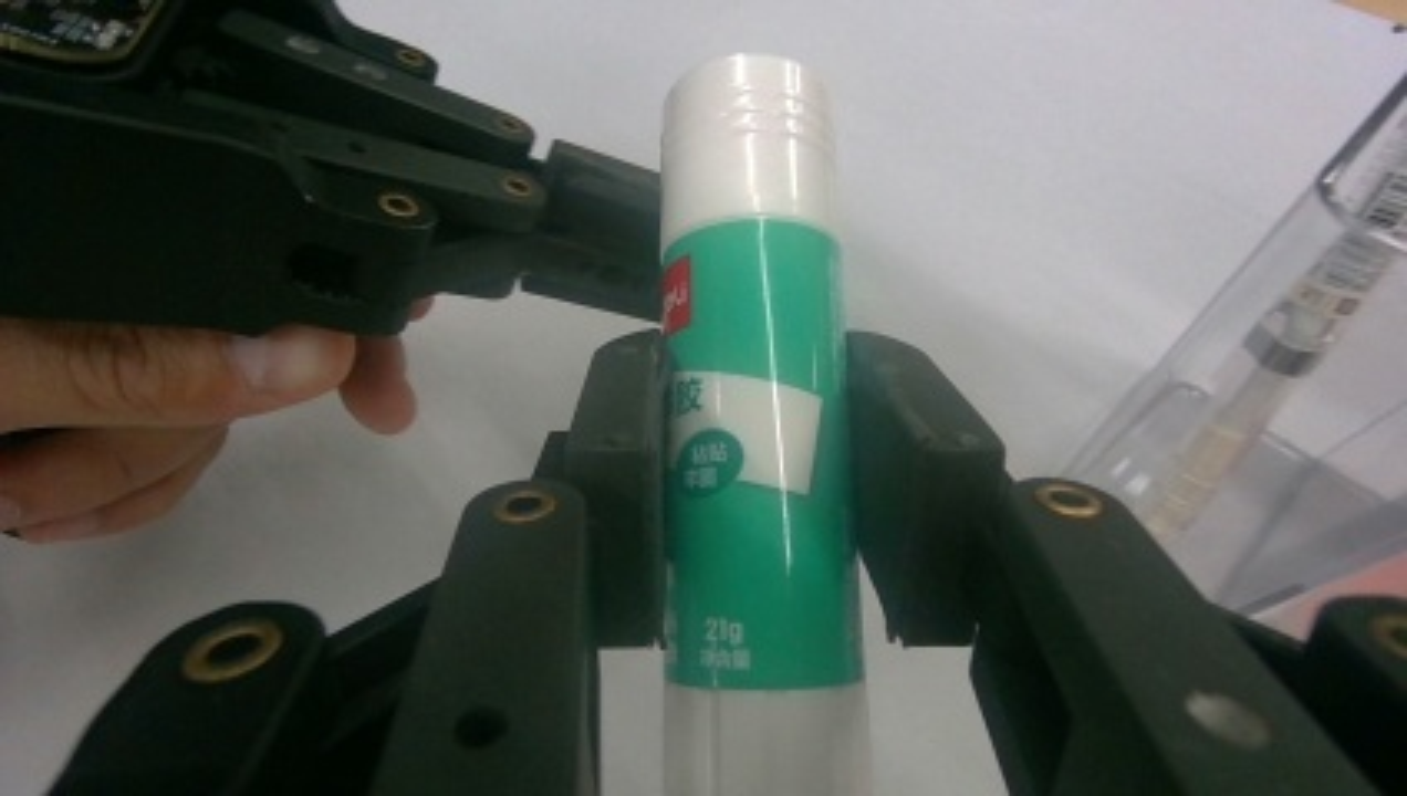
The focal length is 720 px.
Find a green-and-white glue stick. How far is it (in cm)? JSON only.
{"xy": [764, 664], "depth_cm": 6.9}
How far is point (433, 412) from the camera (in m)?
0.200
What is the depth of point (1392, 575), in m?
0.117
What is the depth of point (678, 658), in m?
0.074
